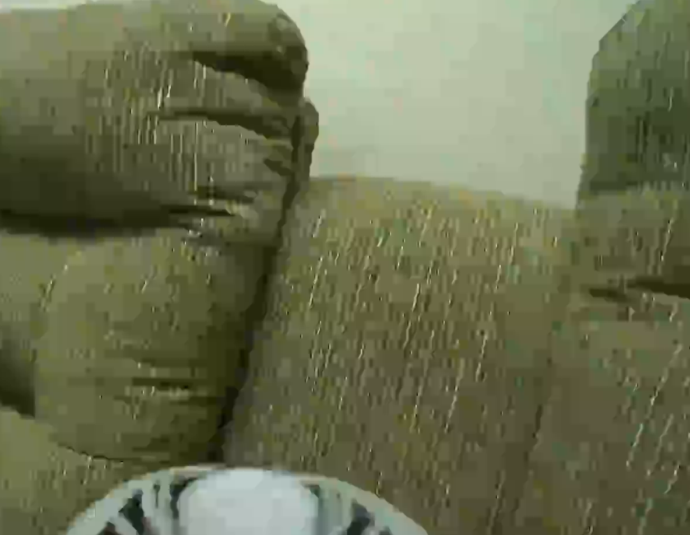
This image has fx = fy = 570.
[request] How far is the surface at 440,338 located from the surface at 670,150, in millimeters? Format: JSON
[reply] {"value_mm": 238}
[request] Camera-to-surface at 442,190 range, in millimeters? Format: JSON
[reply] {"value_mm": 634}
[request] Does the surface at 79,421 fall at a range of less than 200 millimetres from the camera? Format: JSON
[reply] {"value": false}
